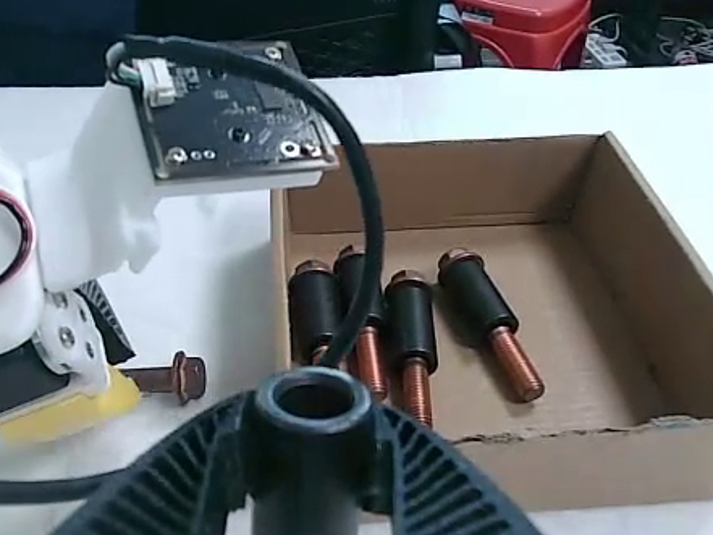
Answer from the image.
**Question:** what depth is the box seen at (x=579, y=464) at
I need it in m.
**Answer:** 0.220 meters

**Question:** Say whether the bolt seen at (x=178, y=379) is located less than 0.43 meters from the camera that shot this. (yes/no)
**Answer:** yes

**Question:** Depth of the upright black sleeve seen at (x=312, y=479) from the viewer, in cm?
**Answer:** 11.8 centimeters

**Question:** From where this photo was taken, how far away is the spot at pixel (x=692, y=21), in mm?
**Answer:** 2245 millimeters

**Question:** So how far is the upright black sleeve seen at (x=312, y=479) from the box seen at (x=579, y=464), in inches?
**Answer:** 5.1 inches

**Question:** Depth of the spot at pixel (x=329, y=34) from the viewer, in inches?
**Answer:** 27.5 inches

